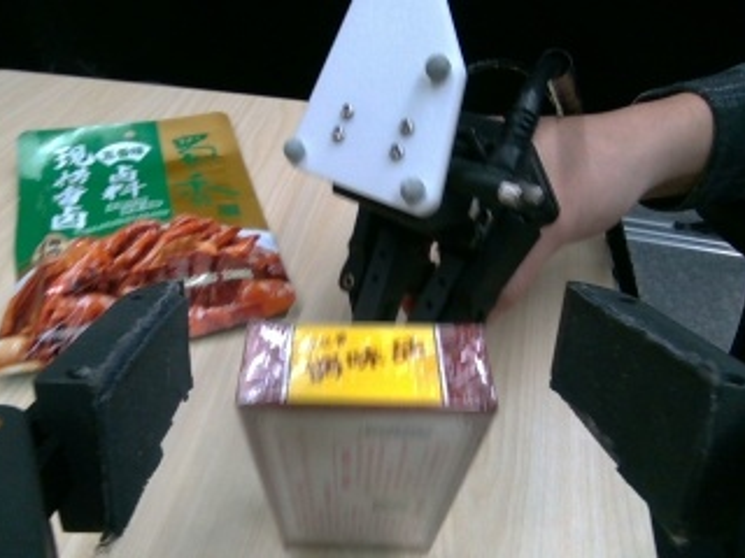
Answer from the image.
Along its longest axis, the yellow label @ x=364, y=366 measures 3.7 cm.
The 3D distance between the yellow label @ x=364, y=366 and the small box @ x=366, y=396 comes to 0.8 cm.
